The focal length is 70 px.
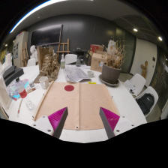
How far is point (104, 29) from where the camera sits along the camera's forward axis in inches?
72.41

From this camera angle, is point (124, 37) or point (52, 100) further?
point (124, 37)

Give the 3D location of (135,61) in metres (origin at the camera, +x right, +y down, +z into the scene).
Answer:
(3.178, -1.404, 2.939)

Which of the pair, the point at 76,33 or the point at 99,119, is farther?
the point at 76,33

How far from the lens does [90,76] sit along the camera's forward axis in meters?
0.791

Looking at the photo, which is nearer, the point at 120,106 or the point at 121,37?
the point at 120,106

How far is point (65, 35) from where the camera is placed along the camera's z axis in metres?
1.866

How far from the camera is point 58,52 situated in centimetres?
210.6

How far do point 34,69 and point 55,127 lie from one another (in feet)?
4.040

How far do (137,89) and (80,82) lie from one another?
123.4cm

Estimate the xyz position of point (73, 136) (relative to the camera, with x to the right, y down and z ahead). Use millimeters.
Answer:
(-53, 266, 247)

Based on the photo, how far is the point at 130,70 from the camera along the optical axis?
3294mm

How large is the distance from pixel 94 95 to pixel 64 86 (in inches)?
10.87

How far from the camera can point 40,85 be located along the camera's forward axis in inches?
21.74

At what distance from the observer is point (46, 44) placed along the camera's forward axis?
181.7cm

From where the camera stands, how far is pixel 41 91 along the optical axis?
488 millimetres

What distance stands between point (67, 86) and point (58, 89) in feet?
0.279
